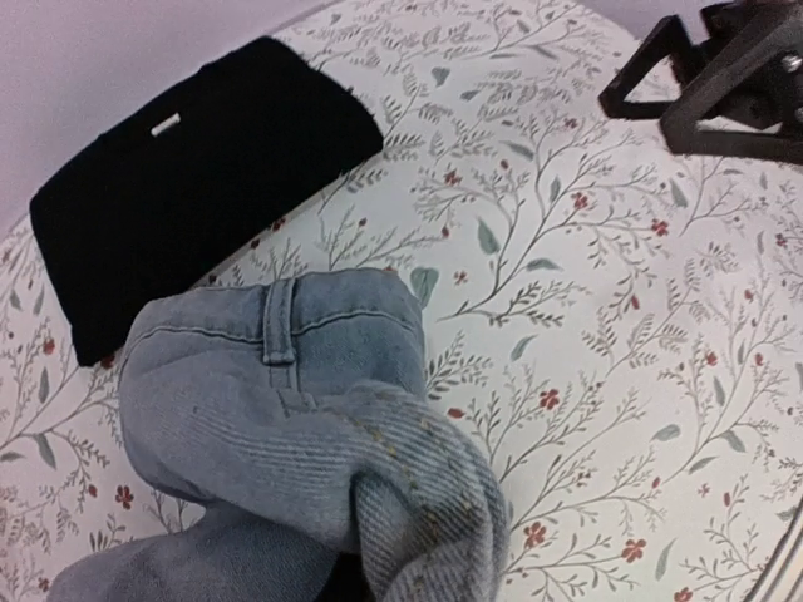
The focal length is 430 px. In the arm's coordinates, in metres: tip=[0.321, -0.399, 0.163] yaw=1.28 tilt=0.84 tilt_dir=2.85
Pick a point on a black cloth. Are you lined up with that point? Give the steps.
Black cloth: at (146, 210)
Spot straight below the gripper: (400, 484)
Gap right in the image ≈ -0.207 m
Gap up in the image ≈ 0.194 m
Image right, in the arm's axes = (cos(yaw), sin(yaw)) = (cos(1.28), sin(1.28)) = (0.287, 0.958)
Image up, in the arm's axes = (-sin(yaw), cos(yaw)) = (-0.958, 0.287)
Move = gap right * image right + gap up * image up = -0.207 * (0.287, 0.958) + 0.194 * (-0.958, 0.287) = (-0.245, -0.143) m
Target = tip + move = (0.321, -0.399) + (-0.245, -0.143) = (0.076, -0.542) m
Length of the move = sqrt((-0.245)^2 + (-0.143)^2) = 0.284 m
Lined up (within 0.02 m)? 0.284 >= 0.02, so no
